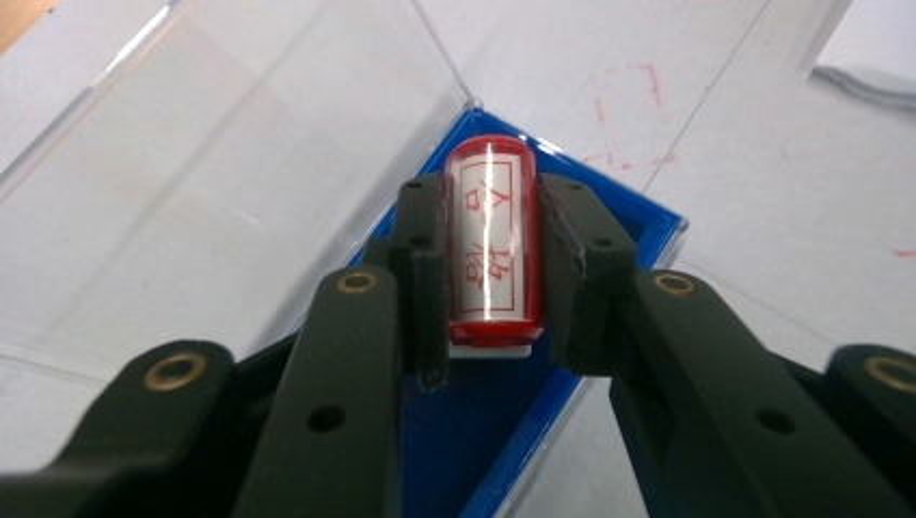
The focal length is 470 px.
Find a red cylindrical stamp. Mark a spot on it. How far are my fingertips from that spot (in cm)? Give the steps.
Where the fingertips would meet: at (478, 238), depth ≈ 10.8 cm
Red cylindrical stamp: at (491, 193), depth ≈ 10.6 cm
Forward = object depth - fingertip depth = 10.6 - 10.8 = -0.2 cm
Right of the fingertips ≈ 0.3 cm
Down from the fingertips ≈ -1.0 cm
Straight-line distance = sqrt(forward^2 + right^2 + down^2) = sqrt((-0.2)^2 + 0.3^2 + (-1.0)^2) = 1.1 cm
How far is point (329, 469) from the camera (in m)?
0.05
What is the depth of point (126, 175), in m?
0.20
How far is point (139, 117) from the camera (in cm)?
21.0
